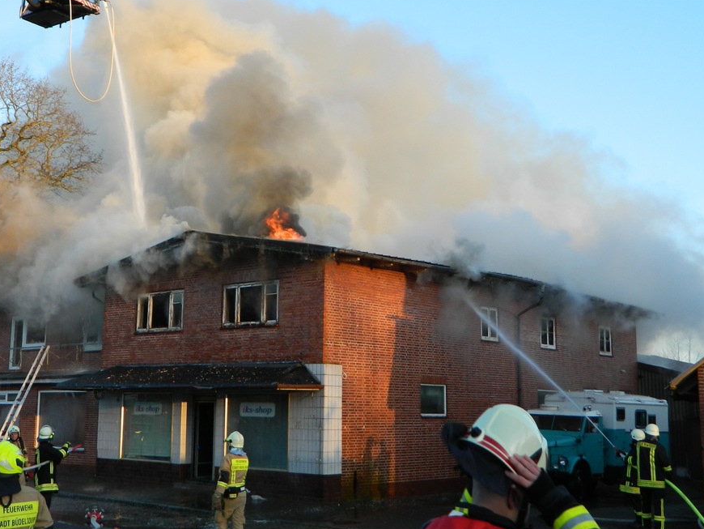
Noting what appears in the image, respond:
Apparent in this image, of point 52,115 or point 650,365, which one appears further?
point 52,115

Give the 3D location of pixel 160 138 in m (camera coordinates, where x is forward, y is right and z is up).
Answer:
(33.85, -7.82, 5.16)

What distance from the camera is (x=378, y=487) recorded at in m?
17.4

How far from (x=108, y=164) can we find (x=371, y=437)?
2328cm

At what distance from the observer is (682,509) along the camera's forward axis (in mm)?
16298

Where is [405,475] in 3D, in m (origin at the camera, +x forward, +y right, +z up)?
(18.13, 1.12, -4.50)

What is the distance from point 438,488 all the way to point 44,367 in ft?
36.5

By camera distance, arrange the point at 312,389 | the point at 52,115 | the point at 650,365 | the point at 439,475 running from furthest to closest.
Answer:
the point at 52,115 > the point at 650,365 > the point at 439,475 > the point at 312,389

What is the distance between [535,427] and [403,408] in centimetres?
1584

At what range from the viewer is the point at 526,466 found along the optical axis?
8.53 ft

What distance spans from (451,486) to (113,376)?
820 centimetres

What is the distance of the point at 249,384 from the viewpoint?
53.1 ft

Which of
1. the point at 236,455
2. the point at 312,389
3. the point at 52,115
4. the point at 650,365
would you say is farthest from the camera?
the point at 52,115

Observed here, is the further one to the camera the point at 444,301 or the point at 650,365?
the point at 650,365

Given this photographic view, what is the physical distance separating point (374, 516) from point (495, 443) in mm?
12871

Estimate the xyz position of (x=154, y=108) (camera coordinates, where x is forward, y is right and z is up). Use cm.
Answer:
(3806, -910, 718)

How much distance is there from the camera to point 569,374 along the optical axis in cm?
2285

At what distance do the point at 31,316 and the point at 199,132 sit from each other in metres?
8.14

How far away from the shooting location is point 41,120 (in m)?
31.5

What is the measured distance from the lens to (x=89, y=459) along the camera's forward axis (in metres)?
21.0

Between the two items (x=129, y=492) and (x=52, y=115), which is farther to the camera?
(x=52, y=115)

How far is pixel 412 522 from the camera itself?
14.2m

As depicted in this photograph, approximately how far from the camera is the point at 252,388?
52.9 feet
